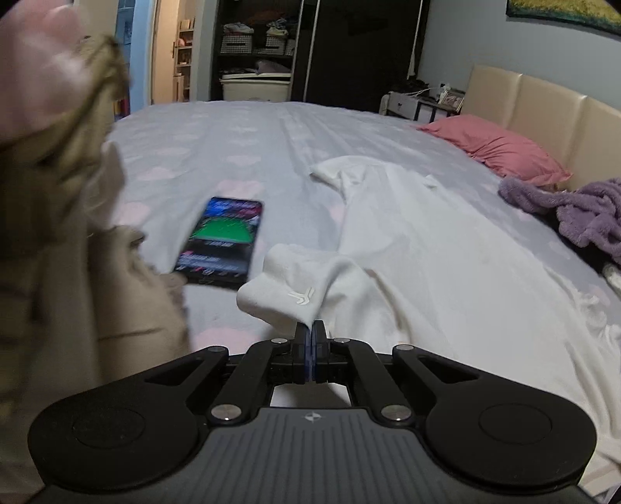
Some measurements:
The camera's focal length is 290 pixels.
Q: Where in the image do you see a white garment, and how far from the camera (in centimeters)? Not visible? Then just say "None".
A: (x=418, y=247), 35.3 centimeters
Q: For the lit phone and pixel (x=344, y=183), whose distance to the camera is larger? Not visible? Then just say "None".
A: pixel (x=344, y=183)
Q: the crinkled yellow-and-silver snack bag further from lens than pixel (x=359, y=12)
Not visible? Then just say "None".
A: None
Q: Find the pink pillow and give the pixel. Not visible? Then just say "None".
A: (x=493, y=147)
